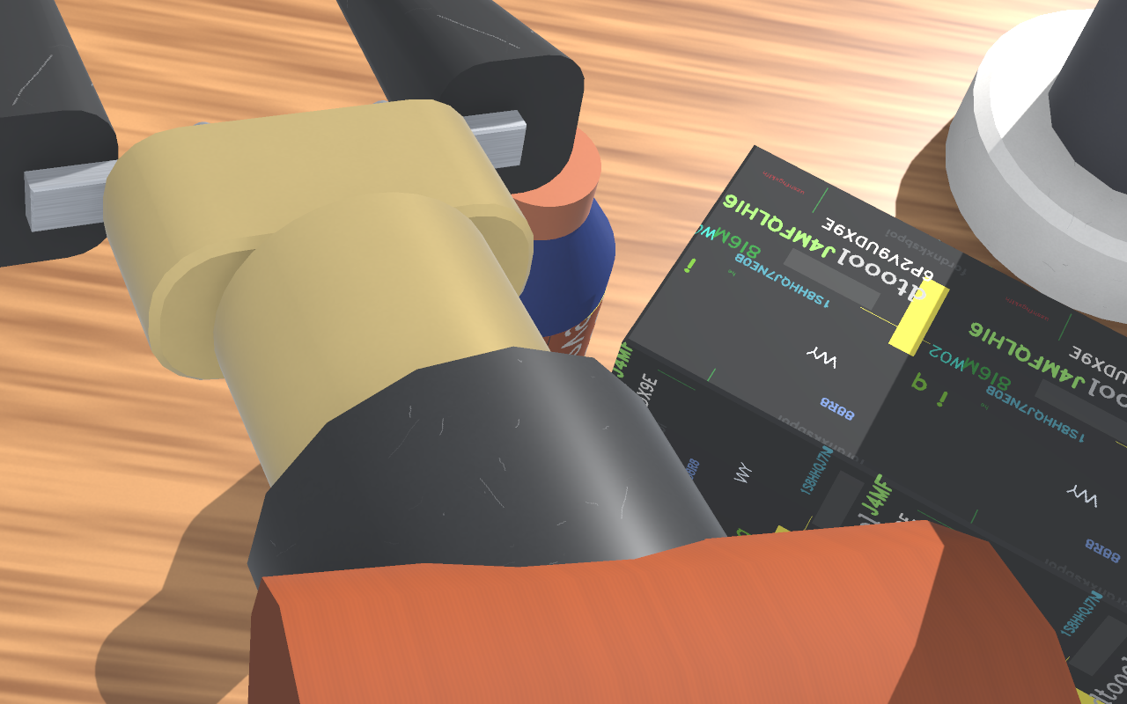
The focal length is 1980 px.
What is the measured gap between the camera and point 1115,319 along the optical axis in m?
0.61

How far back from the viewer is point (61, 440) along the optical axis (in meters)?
0.53

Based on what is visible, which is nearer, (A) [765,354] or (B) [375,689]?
(B) [375,689]

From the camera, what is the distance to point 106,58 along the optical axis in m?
0.61

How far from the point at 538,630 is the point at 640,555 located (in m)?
0.03

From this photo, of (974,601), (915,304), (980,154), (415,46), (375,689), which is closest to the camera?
(375,689)

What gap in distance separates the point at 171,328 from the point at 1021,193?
34.1cm

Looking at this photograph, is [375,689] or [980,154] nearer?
[375,689]

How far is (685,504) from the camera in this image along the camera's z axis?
0.929 ft

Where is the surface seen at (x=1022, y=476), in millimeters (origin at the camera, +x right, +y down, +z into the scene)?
(92, 25, 395)

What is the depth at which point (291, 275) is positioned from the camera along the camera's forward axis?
0.32m

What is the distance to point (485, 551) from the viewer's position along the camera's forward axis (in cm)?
26.6

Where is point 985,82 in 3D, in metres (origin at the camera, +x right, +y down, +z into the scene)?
(0.133, -0.085, 0.625)

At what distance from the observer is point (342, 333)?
1.009 feet

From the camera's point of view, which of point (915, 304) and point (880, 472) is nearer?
point (880, 472)

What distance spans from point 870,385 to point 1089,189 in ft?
0.76

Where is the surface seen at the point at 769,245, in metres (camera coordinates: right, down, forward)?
(0.044, -0.022, 0.419)

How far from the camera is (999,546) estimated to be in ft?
1.26

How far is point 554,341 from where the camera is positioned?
50.7 centimetres

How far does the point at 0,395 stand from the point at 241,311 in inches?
9.21

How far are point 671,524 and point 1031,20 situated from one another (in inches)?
16.46

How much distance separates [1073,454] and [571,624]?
0.19m

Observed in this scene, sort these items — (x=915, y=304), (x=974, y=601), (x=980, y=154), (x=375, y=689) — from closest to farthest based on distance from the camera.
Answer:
(x=375, y=689) → (x=974, y=601) → (x=915, y=304) → (x=980, y=154)
